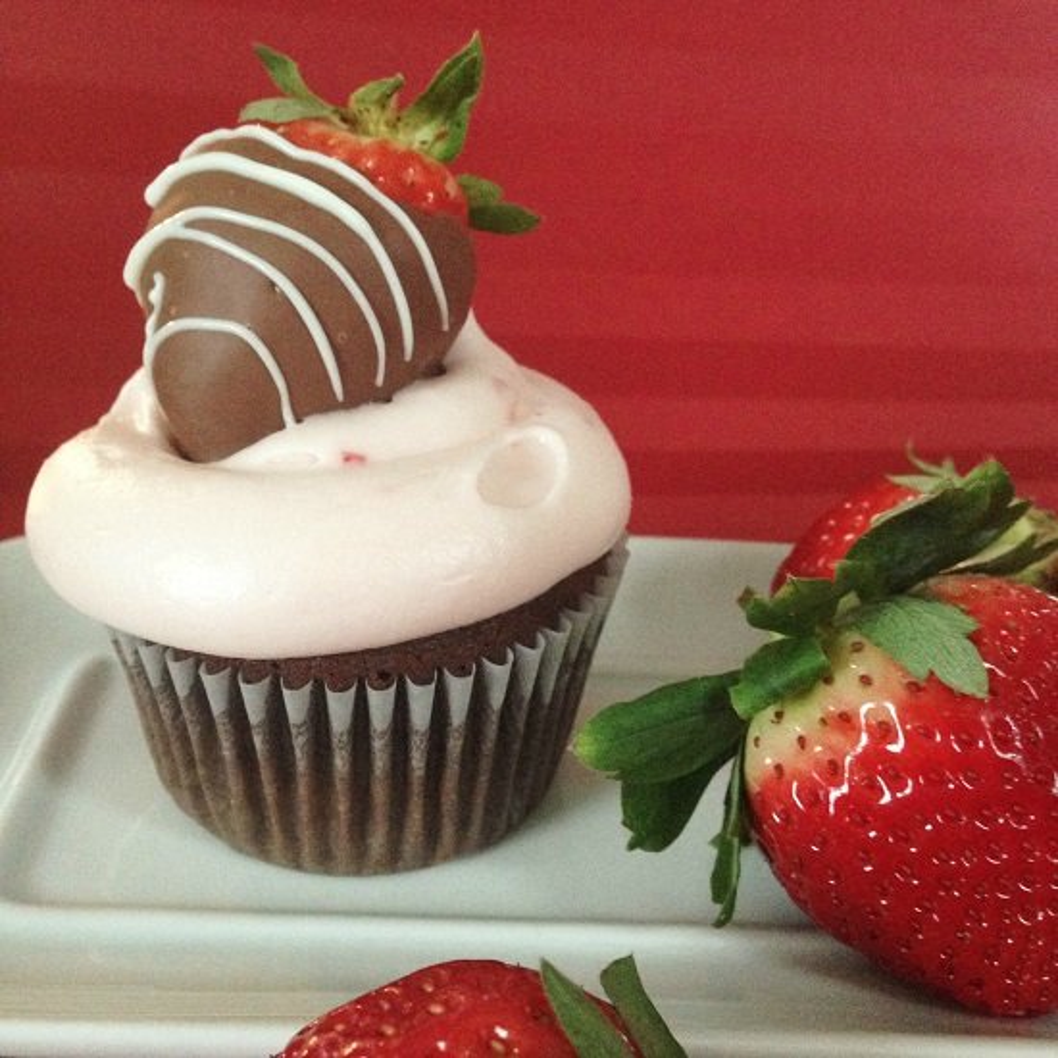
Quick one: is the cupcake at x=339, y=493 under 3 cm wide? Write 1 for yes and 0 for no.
0

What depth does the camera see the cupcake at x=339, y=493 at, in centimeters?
Around 22.6 cm

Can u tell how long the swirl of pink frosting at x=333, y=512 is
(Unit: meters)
Around 0.075 m

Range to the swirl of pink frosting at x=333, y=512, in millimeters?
Around 224 mm

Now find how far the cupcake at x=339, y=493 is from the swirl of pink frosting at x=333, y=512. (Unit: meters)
Around 0.003 m

